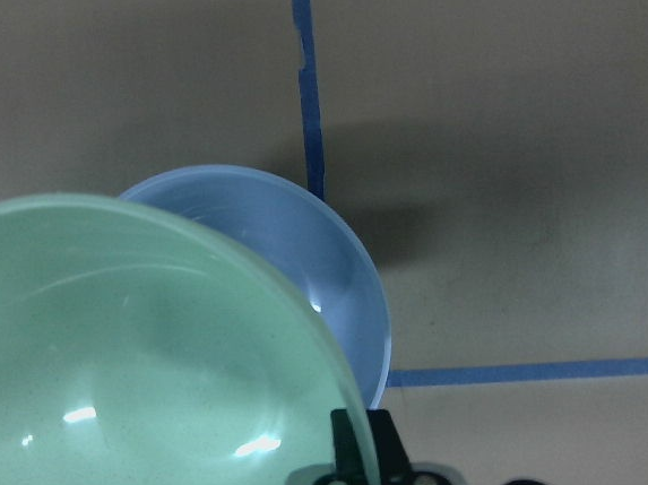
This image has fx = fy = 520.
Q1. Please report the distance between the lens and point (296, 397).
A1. ~18 centimetres.

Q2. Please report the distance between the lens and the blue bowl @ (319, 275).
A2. ~27 centimetres.

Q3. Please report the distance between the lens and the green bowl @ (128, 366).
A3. ~18 centimetres.

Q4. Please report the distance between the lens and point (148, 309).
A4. ~18 centimetres.

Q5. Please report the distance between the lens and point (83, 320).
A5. ~18 centimetres.

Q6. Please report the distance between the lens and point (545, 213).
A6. ~28 centimetres.

